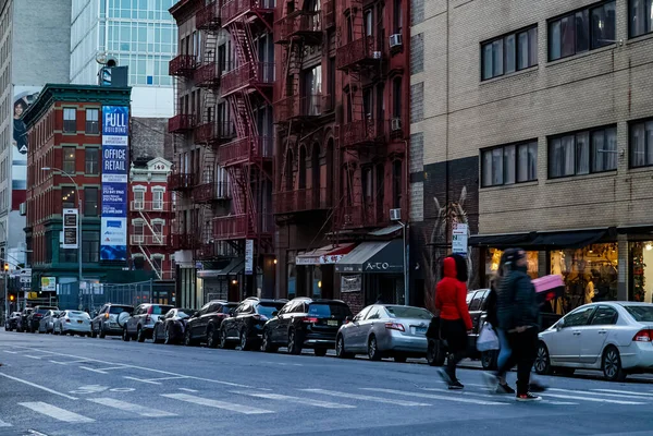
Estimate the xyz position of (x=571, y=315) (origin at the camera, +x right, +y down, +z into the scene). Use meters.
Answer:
(4.80, 1.91, 25.09)

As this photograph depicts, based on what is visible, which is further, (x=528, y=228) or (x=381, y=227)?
(x=381, y=227)

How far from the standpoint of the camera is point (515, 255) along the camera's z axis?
16406 mm

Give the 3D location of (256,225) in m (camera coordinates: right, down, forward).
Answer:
(-3.19, 0.32, 58.31)

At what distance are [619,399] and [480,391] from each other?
2085 mm

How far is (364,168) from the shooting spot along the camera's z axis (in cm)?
4888

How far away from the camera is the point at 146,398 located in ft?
58.9

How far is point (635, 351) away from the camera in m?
22.6

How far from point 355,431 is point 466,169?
97.0 feet

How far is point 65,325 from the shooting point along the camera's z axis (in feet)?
213

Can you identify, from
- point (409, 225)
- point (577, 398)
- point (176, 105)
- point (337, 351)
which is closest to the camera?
point (577, 398)

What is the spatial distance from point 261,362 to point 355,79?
71.9 ft

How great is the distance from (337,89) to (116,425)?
1475 inches

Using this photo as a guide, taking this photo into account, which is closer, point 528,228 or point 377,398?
point 377,398

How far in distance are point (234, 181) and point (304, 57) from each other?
8.70m

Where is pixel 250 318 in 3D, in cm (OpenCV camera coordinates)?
(-236, 314, 3994)

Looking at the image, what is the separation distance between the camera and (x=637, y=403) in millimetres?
16078

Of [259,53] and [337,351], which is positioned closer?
[337,351]

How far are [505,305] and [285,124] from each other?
128 feet

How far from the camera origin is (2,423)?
1475 cm

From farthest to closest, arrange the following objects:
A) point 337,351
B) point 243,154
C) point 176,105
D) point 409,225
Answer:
point 176,105
point 243,154
point 409,225
point 337,351

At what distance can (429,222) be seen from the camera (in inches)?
1735

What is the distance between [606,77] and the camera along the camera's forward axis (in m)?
34.4
